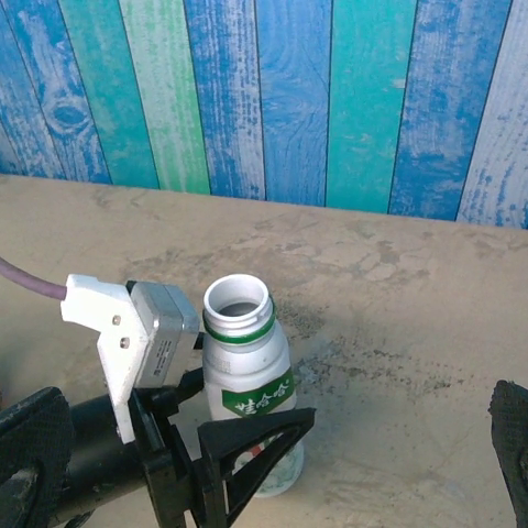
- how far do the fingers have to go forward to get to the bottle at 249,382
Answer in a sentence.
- To be level with the bottle at 249,382, the gripper must still advance 11.5 centimetres.
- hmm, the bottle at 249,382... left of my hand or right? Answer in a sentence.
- The bottle at 249,382 lies to the gripper's left.
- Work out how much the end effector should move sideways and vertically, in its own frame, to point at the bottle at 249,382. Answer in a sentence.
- To center the bottle at 249,382 on the tool axis, the gripper moves 1.7 centimetres to the left and 10.0 centimetres down.
